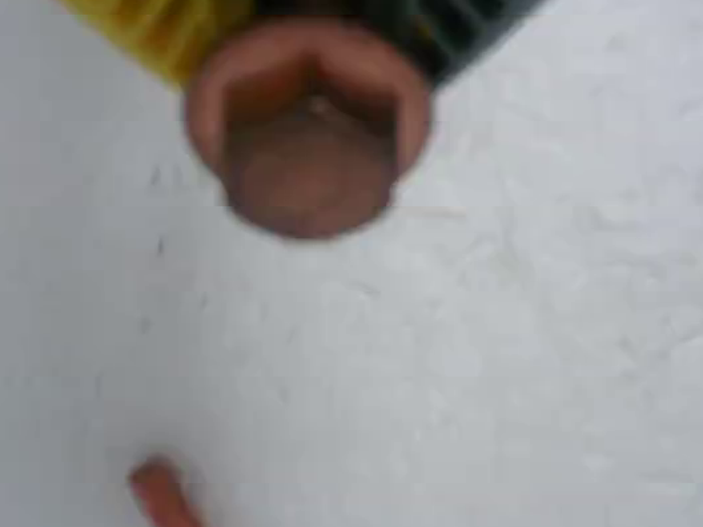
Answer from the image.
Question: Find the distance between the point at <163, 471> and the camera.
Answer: It's 24.0 cm away.

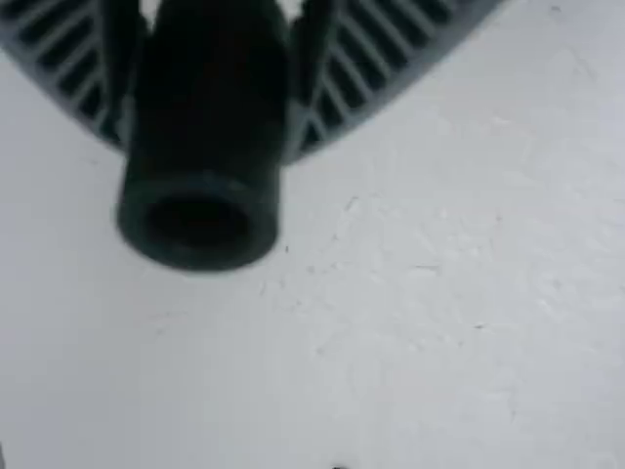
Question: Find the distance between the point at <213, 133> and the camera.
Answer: It's 5.1 cm away.

